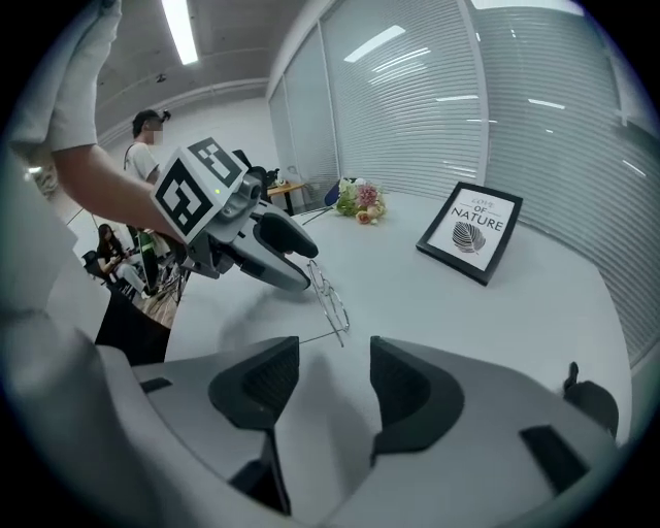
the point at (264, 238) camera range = 21.9 cm
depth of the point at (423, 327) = 16.7 cm
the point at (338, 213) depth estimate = 56.5 cm
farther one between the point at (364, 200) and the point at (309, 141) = the point at (309, 141)
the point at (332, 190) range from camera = 133.9 cm
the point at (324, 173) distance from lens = 157.7 cm
